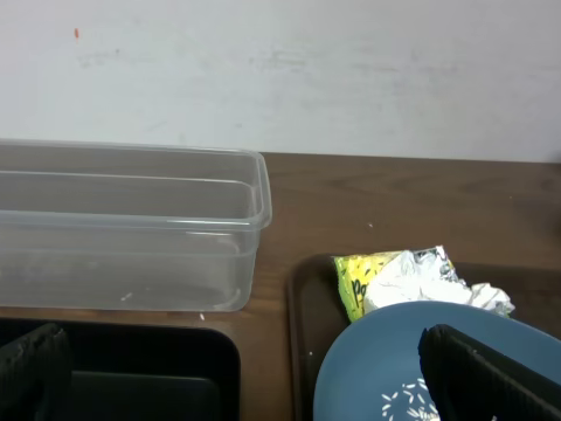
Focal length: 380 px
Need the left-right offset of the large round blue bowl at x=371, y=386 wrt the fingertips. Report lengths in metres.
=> Right 0.085 m.
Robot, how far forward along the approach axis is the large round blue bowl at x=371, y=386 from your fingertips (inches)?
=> ~4.2 in.
